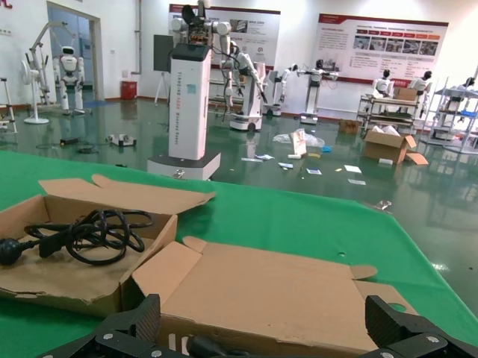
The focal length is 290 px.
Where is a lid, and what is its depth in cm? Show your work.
Location: (82, 188)
Opposite edges: (40, 180), (198, 205)
Size in the image = sqrt((198 - 40)^2 + (205 - 180)^2) = 160 px
Physical size: about 31.2 cm
Depth = focal length * physical size / size in the image = 290 * 31.2 / 160 = 56.5 cm
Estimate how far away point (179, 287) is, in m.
0.34
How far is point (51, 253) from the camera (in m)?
0.42
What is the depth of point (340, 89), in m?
6.47
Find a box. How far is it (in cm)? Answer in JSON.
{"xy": [57, 281], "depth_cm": 38.5}
